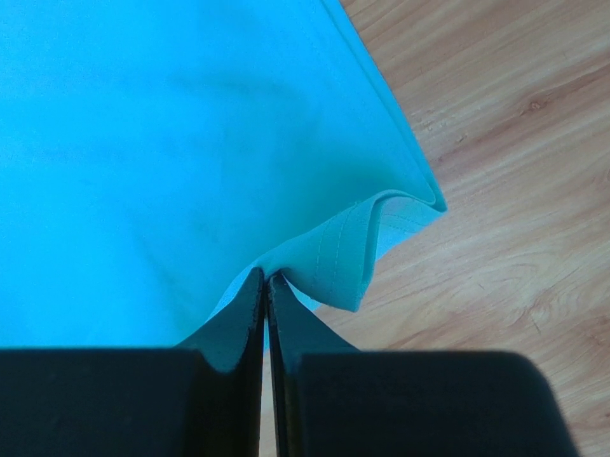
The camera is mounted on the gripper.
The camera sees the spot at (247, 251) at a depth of 253 mm.
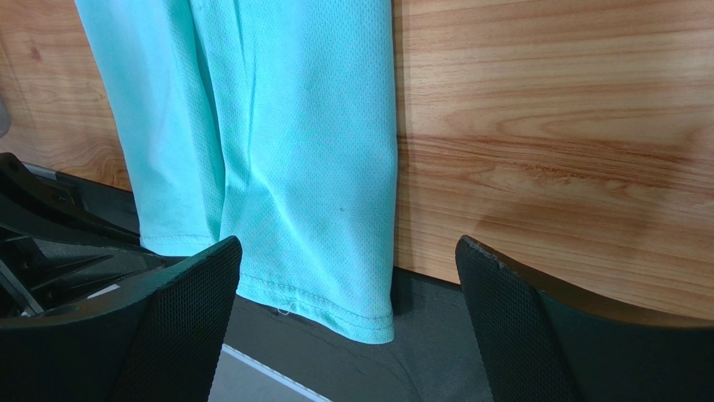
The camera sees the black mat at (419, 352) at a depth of 192 mm.
